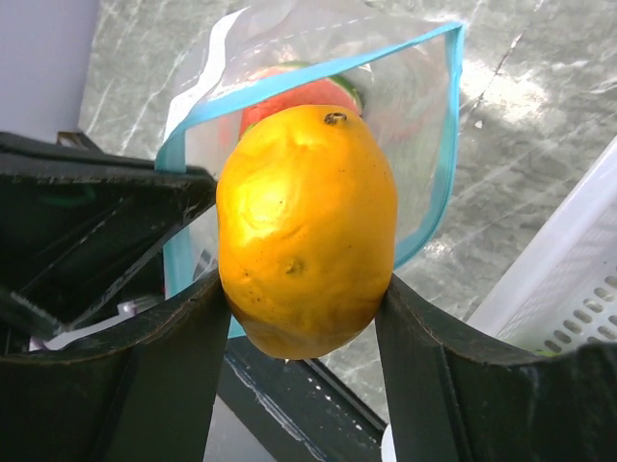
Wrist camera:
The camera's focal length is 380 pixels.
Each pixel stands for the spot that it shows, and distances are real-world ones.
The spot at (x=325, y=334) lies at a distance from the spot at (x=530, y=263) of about 4.3 inches.
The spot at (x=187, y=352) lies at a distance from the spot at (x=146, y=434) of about 0.9 inches.
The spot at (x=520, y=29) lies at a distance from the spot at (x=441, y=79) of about 2.2 inches.
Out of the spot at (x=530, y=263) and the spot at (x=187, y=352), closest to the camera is the spot at (x=187, y=352).
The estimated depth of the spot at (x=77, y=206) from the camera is 5.4 inches.
